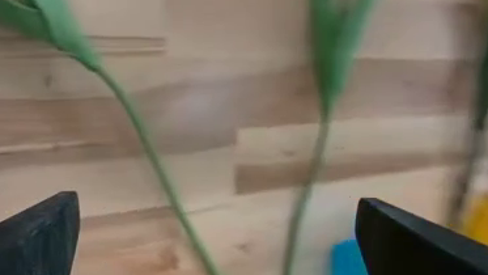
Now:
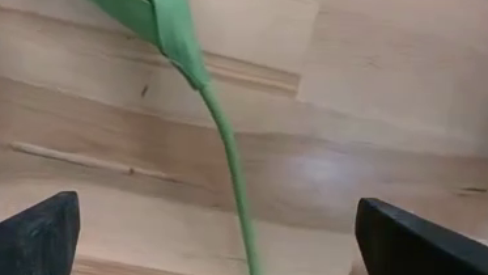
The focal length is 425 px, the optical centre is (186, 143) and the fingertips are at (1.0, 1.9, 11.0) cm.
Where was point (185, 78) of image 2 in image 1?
[82, 64]
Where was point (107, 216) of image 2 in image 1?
[47, 188]
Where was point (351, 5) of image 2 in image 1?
out of view
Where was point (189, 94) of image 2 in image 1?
[86, 75]
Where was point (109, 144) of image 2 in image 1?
[30, 131]
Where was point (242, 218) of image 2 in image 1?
[153, 158]
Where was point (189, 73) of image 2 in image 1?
[85, 60]
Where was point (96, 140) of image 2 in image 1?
[18, 131]
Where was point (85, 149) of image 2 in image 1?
[11, 141]
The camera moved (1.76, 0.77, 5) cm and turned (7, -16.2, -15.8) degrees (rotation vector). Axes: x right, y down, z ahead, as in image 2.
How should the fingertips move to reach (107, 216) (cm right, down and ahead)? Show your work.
In image 1: (47, 188)
Lens distortion: small
With the camera's turn undone = (47, 188) rotated by (-7, 16.2, 15.8) degrees = (156, 215)
Disparity in x = 156 - 107 = 49 px
Pixels from centre = 156 - 186 = -30 px
Depth = (focal length * move right - pixels from centre * move ahead) / disparity = (425 * 1.76 - (-30) * 5) / 49 = (748 - (-150)) / 49 = 898 / 49 = 18.3 cm
Right of the camera = (x - centre x) * depth / focal length = (107 - 186) * 18.3 / 425 = -3.4 cm
Down from the camera = (y - centre y) * depth / focal length = (216 - 143) * 18.3 / 425 = 3.1 cm
From the fingertips = (right, down, depth) - fingertips = (-3.4, 3.1, 18.3) - (1.0, 1.9, 11.0) = (-4.4, 1.2, 7.3) cm
Between the fingers? no
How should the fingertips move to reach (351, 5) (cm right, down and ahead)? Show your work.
In image 1: out of view, so can't triangulate
Estimated depth ~ 18.4 cm
Right of the camera = (x - centre x) * depth / focal length = (351 - 186) * 18.4 / 425 = 7.1 cm
Down from the camera = (y - centre y) * depth / focal length = (5 - 143) * 18.4 / 425 = -6.0 cm
From the fingertips = (right, down, depth) - fingertips = (7.1, -6.0, 18.4) - (1.0, 1.9, 11.0) = (6.1, -7.9, 7.4) cm
Between the fingers? no
